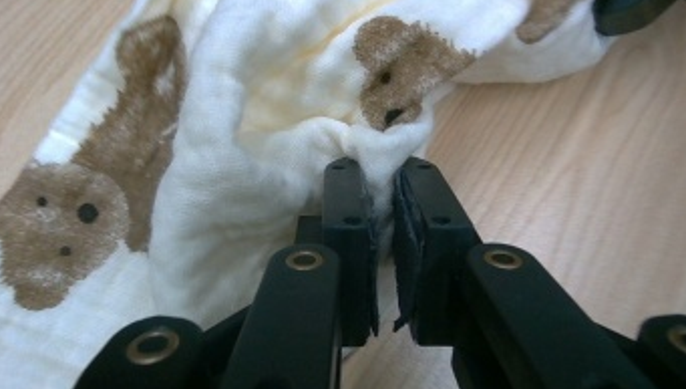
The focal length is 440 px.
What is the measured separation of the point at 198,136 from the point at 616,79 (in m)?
0.13

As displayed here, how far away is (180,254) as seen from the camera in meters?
0.09

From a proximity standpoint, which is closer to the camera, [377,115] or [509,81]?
[377,115]

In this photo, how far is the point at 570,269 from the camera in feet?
0.38

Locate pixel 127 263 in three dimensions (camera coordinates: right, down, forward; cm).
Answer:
(-5.1, 1.6, 10.3)

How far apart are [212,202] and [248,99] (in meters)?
0.02

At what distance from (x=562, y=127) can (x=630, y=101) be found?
0.087ft

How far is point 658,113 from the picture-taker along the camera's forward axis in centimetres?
13.5

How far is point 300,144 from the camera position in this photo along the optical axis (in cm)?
9.8

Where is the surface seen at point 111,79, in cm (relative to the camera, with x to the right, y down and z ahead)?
(-5.8, -2.9, 11.0)

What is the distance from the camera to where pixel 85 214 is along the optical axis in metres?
0.11

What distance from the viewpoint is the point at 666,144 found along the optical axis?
0.13 meters

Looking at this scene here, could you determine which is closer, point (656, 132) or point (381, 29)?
point (381, 29)

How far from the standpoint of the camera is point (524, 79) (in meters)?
0.13

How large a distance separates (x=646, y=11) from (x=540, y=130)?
0.04 metres

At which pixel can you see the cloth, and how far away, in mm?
(252, 87), 94 mm

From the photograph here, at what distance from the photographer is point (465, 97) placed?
13.3cm

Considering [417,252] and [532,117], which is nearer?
[417,252]
